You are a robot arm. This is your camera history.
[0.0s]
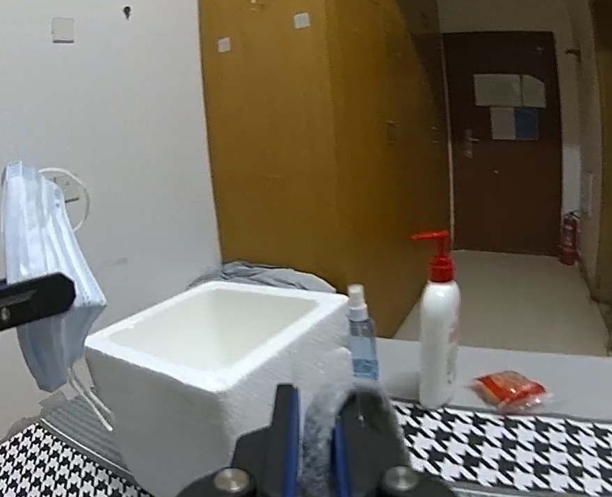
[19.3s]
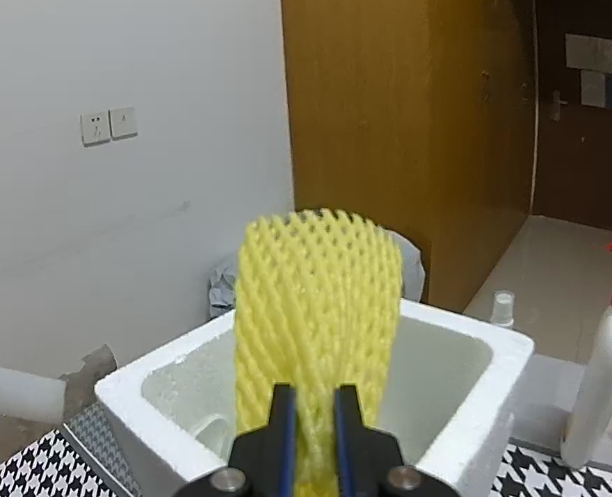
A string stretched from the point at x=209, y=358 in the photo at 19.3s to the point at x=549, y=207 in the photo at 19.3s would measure 13ft.
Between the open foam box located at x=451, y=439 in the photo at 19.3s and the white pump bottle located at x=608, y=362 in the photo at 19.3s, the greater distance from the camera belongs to the white pump bottle.
